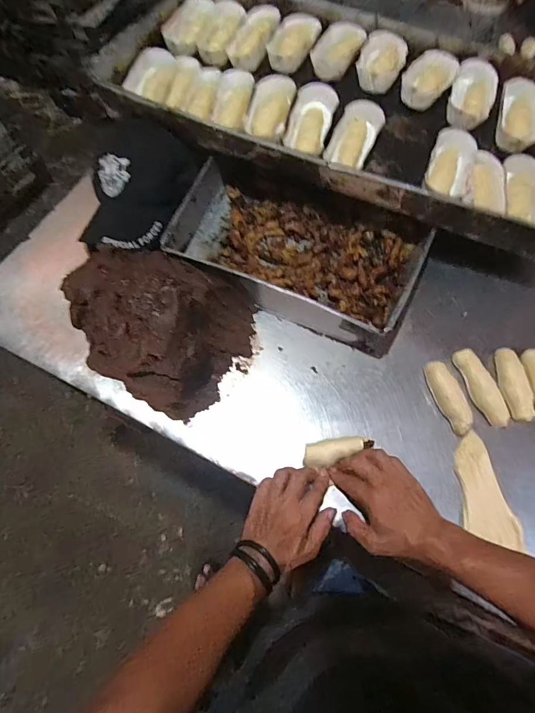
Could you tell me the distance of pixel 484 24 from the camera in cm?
79.1

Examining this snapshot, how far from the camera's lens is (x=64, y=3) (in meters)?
1.49

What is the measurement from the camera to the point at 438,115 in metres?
0.65

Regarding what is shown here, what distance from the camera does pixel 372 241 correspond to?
618 millimetres

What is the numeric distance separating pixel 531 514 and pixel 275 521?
334mm

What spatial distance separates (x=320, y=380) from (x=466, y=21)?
88.1cm

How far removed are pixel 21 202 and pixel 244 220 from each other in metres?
1.45

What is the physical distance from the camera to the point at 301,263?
0.59m

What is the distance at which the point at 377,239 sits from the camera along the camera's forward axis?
2.030 feet

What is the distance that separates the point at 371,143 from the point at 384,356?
34.4cm

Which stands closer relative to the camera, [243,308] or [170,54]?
[243,308]

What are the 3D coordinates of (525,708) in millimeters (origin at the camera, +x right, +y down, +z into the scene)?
(205, 280, 296)

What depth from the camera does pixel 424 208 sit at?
53.9 centimetres

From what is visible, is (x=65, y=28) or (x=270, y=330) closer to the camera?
(x=270, y=330)

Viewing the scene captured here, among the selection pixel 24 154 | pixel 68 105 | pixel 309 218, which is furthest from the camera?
pixel 68 105

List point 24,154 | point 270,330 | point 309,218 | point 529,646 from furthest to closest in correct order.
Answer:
1. point 24,154
2. point 309,218
3. point 270,330
4. point 529,646

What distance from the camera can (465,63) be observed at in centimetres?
67.0

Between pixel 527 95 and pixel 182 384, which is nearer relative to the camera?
pixel 182 384

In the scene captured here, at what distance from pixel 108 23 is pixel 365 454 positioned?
219.4cm

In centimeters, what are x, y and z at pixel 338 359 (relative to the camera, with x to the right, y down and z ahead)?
(10.4, 0.4, 55.0)

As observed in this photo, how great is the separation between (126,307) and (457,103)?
0.66m

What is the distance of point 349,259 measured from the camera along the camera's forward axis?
0.60 m

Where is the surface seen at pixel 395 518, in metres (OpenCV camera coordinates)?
(0.140, 0.178, 0.408)
